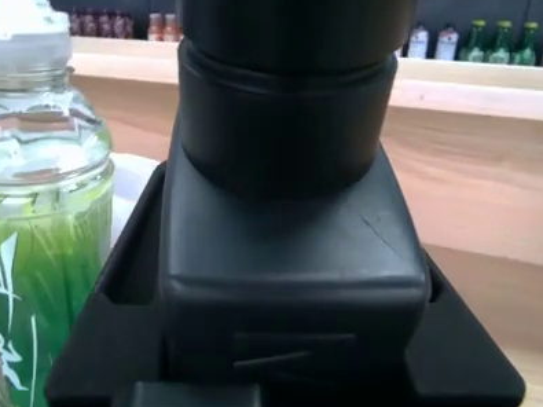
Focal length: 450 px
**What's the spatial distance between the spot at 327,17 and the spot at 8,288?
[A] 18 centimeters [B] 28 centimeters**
[A]

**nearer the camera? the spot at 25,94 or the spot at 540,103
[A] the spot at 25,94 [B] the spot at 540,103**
[A]

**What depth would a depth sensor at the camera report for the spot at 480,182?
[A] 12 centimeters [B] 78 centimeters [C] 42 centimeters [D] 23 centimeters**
[C]

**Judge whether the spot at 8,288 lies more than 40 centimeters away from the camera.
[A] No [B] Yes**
[A]

